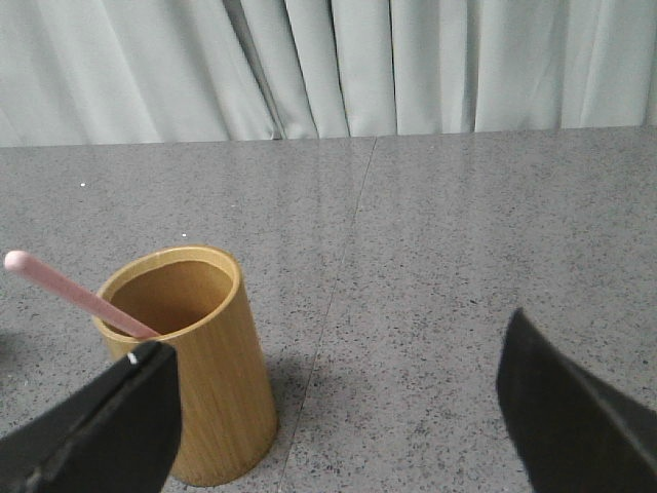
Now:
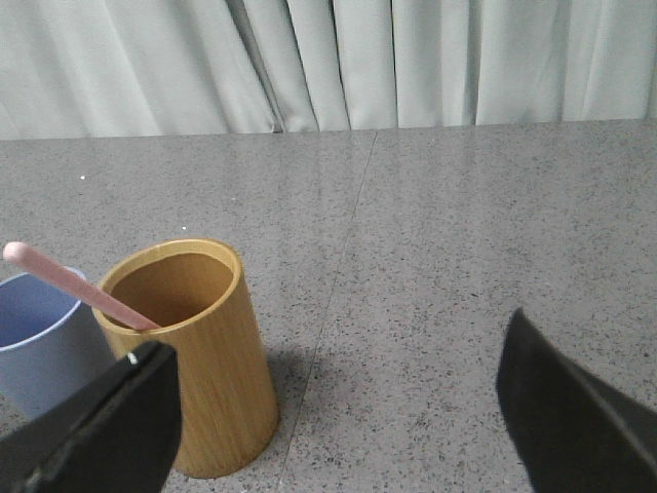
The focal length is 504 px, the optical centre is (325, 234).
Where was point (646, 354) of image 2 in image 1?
[645, 361]
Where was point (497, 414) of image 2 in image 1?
[496, 421]
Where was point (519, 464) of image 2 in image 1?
[519, 471]
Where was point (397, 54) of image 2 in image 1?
[396, 62]
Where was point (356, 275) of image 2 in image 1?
[356, 282]
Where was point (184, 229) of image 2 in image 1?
[184, 236]
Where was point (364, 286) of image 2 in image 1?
[364, 292]
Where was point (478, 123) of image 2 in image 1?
[477, 130]
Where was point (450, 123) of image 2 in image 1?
[449, 130]
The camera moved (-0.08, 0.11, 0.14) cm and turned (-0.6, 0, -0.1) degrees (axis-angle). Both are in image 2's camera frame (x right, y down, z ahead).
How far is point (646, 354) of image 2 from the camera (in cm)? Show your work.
Same point in image 1: (645, 361)
Lens distortion: small
Without the rotation = (645, 361) rotated by (0.6, 0, 0.1) degrees = (644, 356)
Shift in x = 644 - 646 = -2 px, too small to triangulate
Estimated depth ~ 35.8 cm
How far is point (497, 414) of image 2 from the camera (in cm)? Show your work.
Same point in image 1: (496, 421)
Lens distortion: small
Without the rotation = (496, 421) rotated by (0.6, 0, 0.1) degrees = (495, 415)
Shift in x = 495 - 497 = -2 px, too small to triangulate
Estimated depth ~ 33.4 cm
